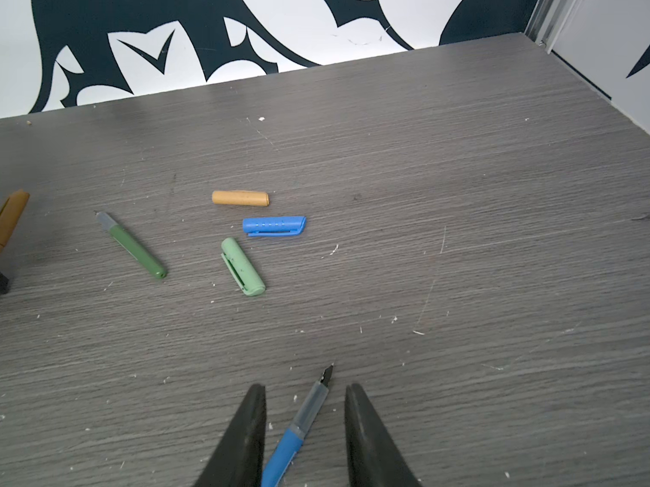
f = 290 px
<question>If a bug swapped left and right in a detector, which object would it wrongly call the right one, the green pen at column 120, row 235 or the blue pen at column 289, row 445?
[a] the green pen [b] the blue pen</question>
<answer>[a] the green pen</answer>
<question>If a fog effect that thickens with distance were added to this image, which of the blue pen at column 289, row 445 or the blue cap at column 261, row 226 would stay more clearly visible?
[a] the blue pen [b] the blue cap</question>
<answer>[a] the blue pen</answer>
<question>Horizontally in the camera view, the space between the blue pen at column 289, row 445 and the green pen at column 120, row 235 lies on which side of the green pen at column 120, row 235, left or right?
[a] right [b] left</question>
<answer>[a] right</answer>
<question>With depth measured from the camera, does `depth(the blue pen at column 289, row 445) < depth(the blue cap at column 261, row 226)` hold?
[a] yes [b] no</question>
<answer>[a] yes</answer>
